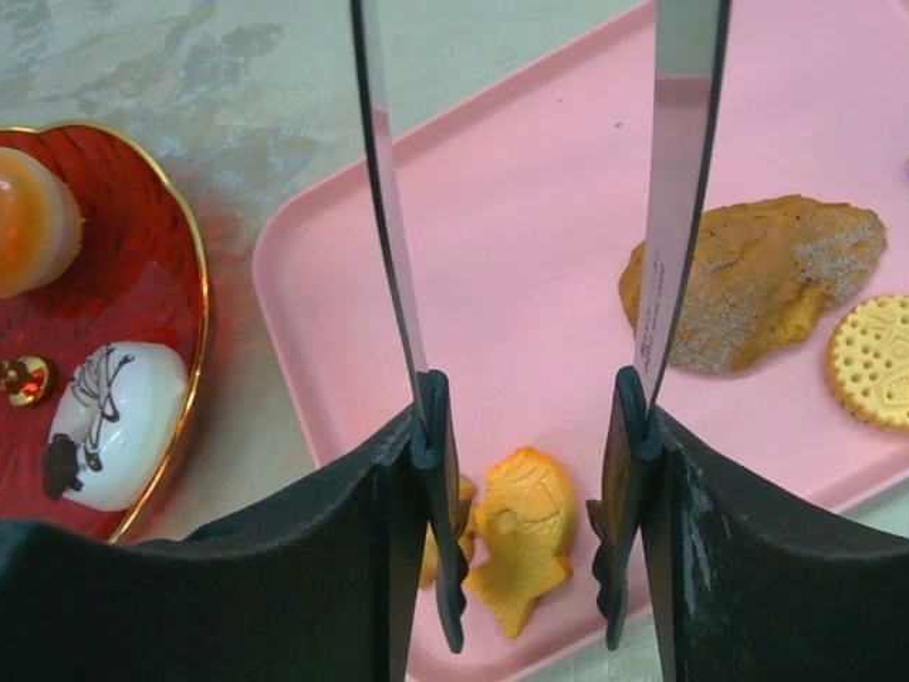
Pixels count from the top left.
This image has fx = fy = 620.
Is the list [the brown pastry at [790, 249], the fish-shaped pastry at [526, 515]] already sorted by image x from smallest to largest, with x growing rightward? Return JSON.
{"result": "no"}

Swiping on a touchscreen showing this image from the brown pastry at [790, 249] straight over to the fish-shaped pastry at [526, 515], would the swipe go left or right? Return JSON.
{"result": "left"}

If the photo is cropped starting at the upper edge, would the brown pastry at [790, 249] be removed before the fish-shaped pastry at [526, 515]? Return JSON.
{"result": "yes"}

